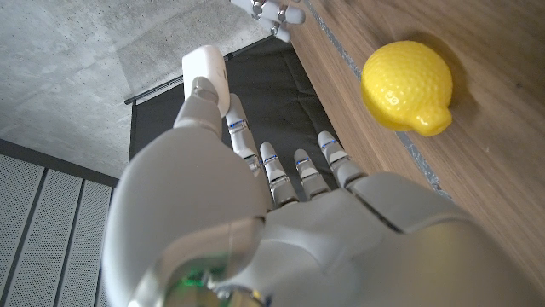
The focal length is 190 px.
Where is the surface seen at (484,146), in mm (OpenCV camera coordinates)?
(158, -8, 139)

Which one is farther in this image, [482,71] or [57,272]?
[57,272]

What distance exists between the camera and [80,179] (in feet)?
3.989

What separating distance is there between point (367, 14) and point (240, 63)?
0.686 meters

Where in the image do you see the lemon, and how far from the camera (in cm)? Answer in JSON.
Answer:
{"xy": [407, 85], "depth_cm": 13.7}

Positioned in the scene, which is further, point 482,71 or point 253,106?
point 253,106

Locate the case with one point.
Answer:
(207, 72)

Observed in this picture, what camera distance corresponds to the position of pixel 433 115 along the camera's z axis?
0.133 metres

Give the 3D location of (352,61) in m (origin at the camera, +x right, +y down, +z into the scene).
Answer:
(0.131, -0.138, 0.294)

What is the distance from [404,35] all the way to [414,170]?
14.2 cm

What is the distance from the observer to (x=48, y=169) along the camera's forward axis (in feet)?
3.590

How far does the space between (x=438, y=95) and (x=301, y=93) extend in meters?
0.548

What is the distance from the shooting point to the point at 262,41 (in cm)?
83.9

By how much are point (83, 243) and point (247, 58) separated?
1.340m

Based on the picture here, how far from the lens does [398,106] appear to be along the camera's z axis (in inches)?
5.67

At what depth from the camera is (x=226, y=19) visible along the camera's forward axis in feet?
2.605

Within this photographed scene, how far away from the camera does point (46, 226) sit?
100.3 centimetres

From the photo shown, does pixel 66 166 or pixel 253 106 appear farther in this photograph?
pixel 66 166

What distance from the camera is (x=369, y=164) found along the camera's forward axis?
376 millimetres
